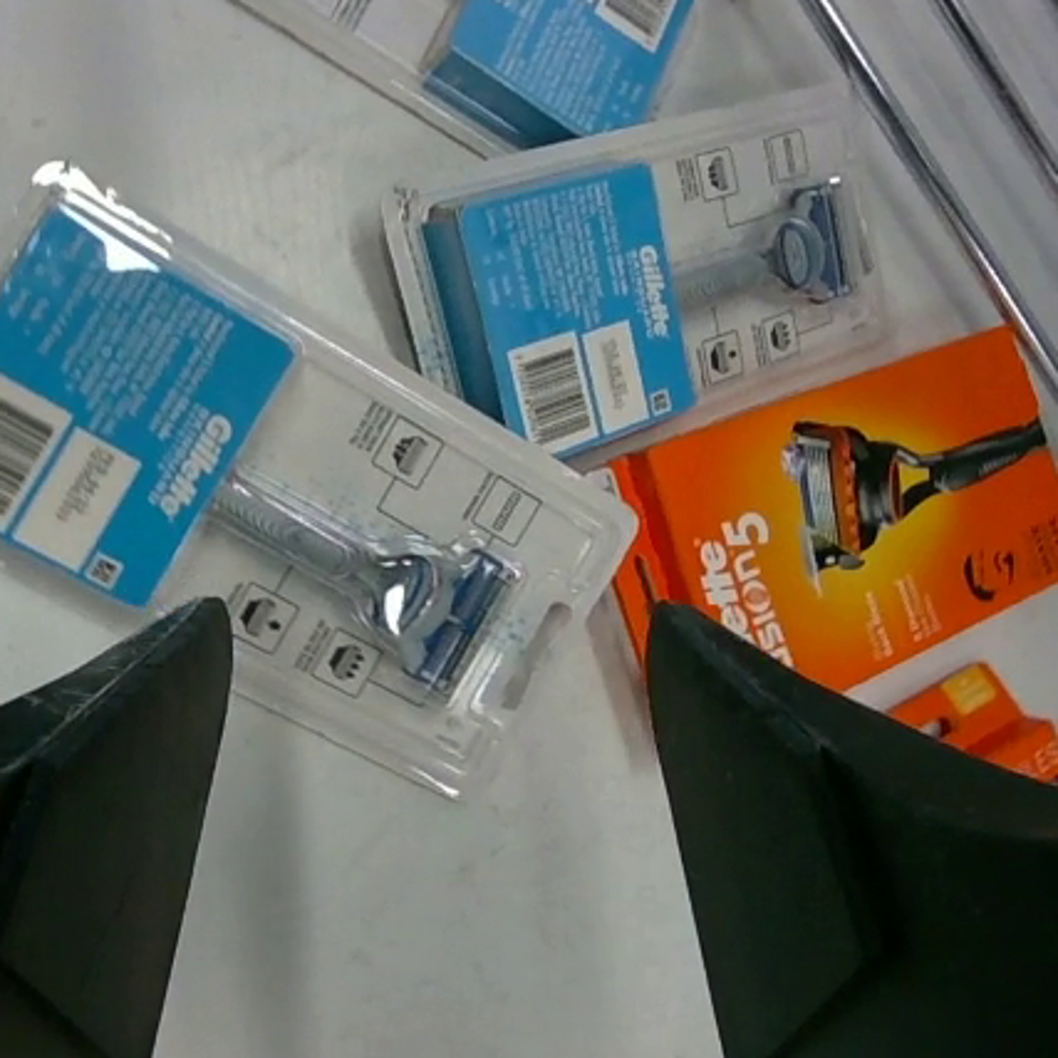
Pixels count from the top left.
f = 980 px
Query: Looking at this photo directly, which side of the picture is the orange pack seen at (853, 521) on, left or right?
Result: Right.
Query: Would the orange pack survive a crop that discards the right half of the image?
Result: No.
